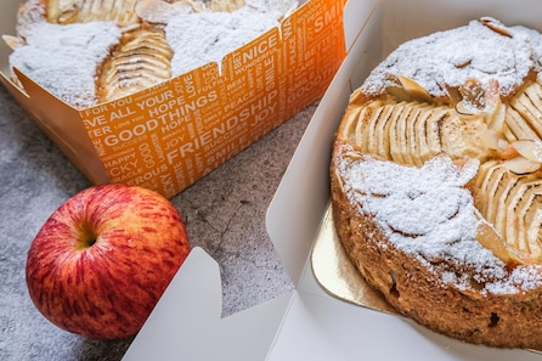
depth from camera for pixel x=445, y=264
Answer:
45.0 cm
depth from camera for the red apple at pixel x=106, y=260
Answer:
45.9 cm
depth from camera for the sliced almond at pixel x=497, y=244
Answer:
44.7 cm
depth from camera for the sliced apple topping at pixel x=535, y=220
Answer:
46.0 cm
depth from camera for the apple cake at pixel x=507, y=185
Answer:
47.0 cm
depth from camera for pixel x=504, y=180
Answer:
47.2 cm
